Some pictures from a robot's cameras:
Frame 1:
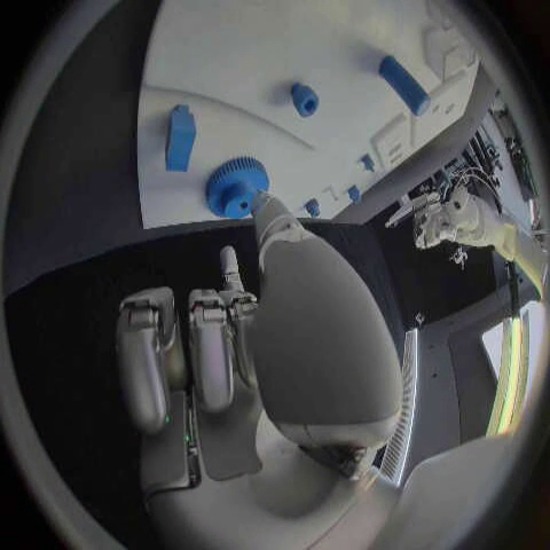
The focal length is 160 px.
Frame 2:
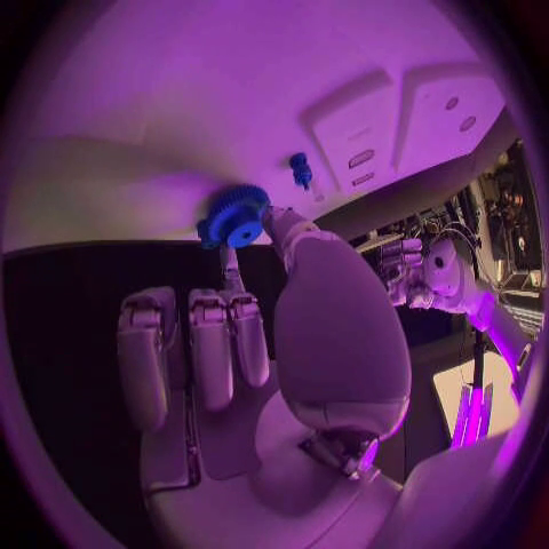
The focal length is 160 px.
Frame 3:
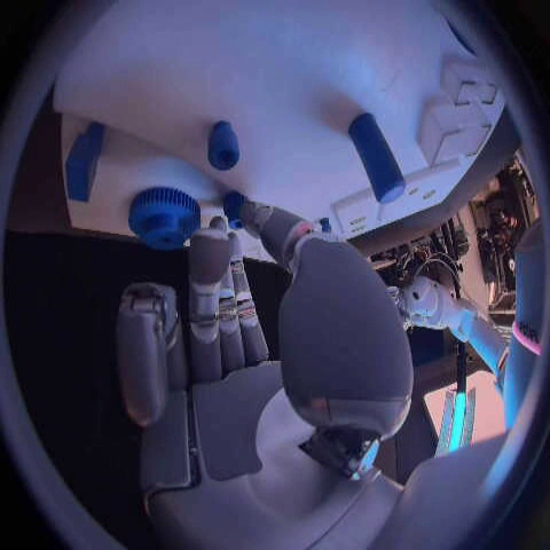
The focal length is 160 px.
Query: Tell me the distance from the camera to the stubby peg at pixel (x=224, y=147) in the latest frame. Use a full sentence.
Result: The camera is separated from the stubby peg at pixel (x=224, y=147) in the latest frame by 50mm.
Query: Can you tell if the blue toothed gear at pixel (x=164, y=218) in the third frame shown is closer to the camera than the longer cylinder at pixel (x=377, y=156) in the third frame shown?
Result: no
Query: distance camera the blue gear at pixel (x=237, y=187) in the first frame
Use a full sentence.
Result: The camera sees the blue gear at pixel (x=237, y=187) in the first frame at a depth of 120mm.
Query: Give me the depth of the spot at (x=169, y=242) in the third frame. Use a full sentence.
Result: The spot at (x=169, y=242) in the third frame has a depth from the camera of 115mm.
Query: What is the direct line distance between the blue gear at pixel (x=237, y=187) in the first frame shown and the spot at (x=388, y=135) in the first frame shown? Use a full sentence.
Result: The 3D distance between the blue gear at pixel (x=237, y=187) in the first frame shown and the spot at (x=388, y=135) in the first frame shown comes to 188mm.
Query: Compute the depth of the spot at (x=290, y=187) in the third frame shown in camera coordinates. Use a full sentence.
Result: The spot at (x=290, y=187) in the third frame shown sits 112mm from the camera.
